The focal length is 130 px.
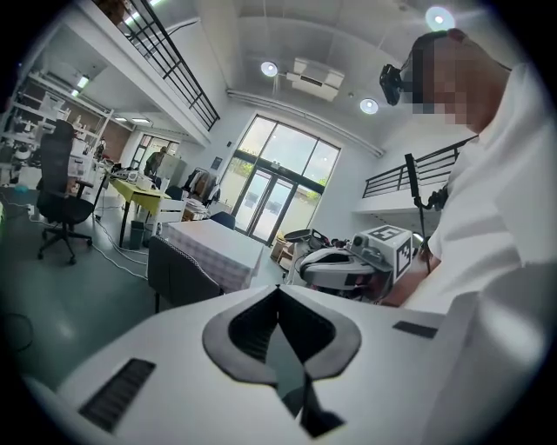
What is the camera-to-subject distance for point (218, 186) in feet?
12.626

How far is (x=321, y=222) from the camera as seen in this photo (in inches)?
167.65

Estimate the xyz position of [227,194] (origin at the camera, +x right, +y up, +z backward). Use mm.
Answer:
(-1758, 967, -4331)

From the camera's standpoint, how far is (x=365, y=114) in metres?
3.339

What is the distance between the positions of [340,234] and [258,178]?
3433 mm

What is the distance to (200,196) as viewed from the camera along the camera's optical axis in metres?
3.693

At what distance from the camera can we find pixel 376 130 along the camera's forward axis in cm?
368.7

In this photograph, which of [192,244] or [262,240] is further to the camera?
[262,240]

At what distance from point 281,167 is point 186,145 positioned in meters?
3.787

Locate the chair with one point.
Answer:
[178,273]

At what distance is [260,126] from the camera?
4.234 meters

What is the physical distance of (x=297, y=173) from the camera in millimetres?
4358

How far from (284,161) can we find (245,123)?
6.614ft

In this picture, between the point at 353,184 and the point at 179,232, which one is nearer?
the point at 179,232

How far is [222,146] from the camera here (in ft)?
13.333

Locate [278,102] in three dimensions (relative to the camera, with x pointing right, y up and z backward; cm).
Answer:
(-1.2, 412.1, -357.4)

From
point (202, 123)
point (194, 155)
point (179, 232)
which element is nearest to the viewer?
point (179, 232)

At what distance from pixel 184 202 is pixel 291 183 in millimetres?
3622
